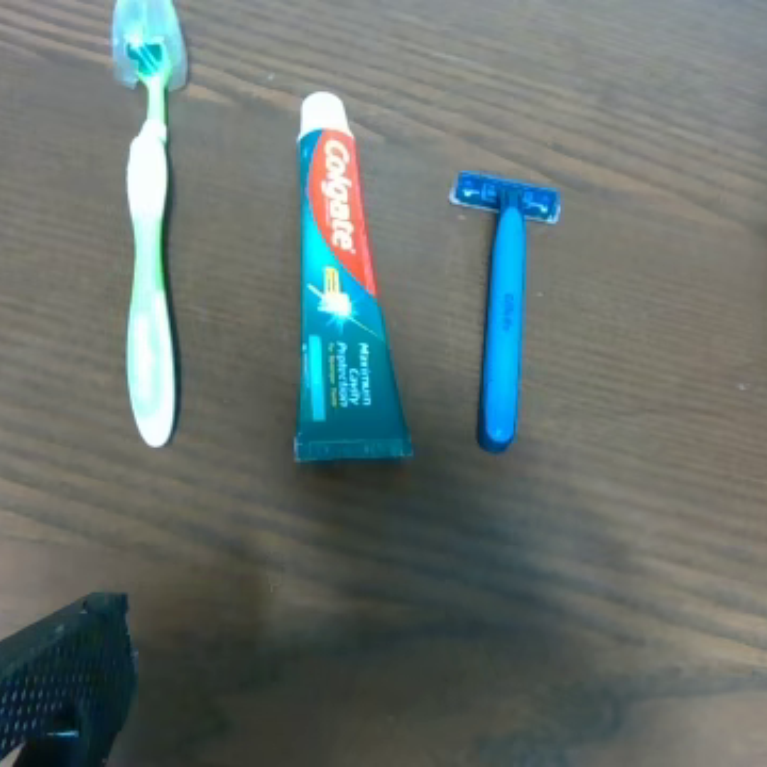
Give the up/down error between the gripper's forward axis and the green toothbrush at (150, 43), measured in the wrist camera view.
[A] down by 7 centimetres
[B] up by 7 centimetres
Answer: [B] up by 7 centimetres
If the gripper moves 34 centimetres in the direction it points, is it still short of the blue razor at (518, 201), or not?
[A] Yes
[B] No
Answer: [B] No
Would the tool's pointing direction hit within 1.9 centimetres of the blue razor at (518, 201)?
[A] No
[B] Yes
Answer: [A] No
what's the side-to-side gap from the fingers to the toothpaste tube at (352, 427)
[A] right by 3 centimetres
[B] left by 3 centimetres
Answer: [B] left by 3 centimetres
Relative to the gripper, how far over to the left or right is the green toothbrush at (150, 43)?
[A] left by 11 centimetres
[B] right by 11 centimetres
Answer: [A] left by 11 centimetres
